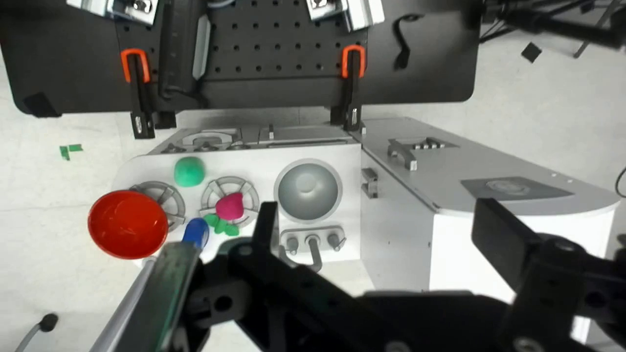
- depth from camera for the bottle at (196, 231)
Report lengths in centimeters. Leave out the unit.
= 79.2
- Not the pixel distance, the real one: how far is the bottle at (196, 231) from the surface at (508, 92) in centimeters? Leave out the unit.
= 104.4
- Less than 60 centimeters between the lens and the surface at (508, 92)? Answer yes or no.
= No
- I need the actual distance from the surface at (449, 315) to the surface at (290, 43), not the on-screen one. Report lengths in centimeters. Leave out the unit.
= 39.3
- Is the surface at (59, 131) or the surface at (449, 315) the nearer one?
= surface at (449, 315)
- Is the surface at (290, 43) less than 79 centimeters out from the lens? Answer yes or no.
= Yes
